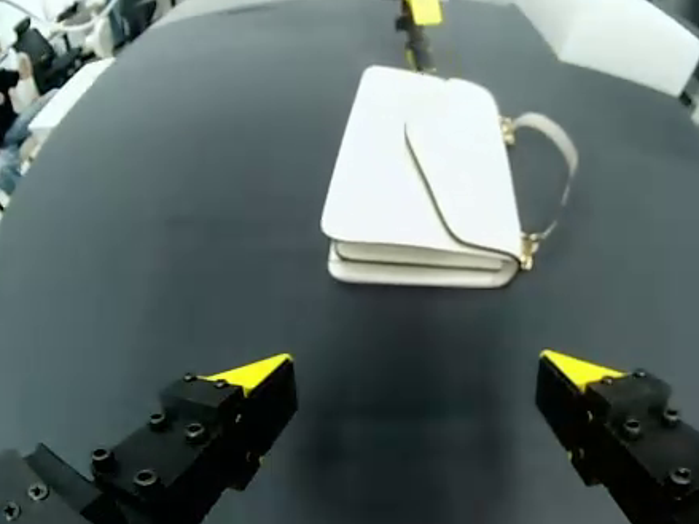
**What's the distance to the spot at pixel (324, 328) from the camera position? (Unit: centimetres) Round it. Reply in plain English.**
The depth is 23 cm.

**What's the distance to the spot at pixel (403, 148) from the camera position? (Unit: centimetres) Round it. Reply in plain English.**
The depth is 23 cm.

**What's the distance to the spot at pixel (653, 242) from the camera position? (Unit: centimetres) Round it. Reply in plain English.**
The depth is 24 cm.

**What's the distance to the spot at pixel (462, 46) from the camera position? (Unit: centimetres) Round it. Reply in plain English.**
The depth is 43 cm.

**What's the distance to the spot at pixel (488, 75) from the camera position? (Unit: centimetres) Round it. Reply in plain English.**
The depth is 38 cm.

**What's the distance to the spot at pixel (524, 223) from the camera position? (Unit: centimetres) Round it. Reply in plain English.**
The depth is 26 cm.

**please estimate depth for the spot at pixel (561, 395)
(Unit: centimetres) Round it. Reply in plain English.**
It's about 8 cm away.

**Measure how far the spot at pixel (524, 223) and the spot at pixel (403, 148) are from each other. (Unit: centimetres) Round it. Reply in plain English.**
Approximately 13 cm.

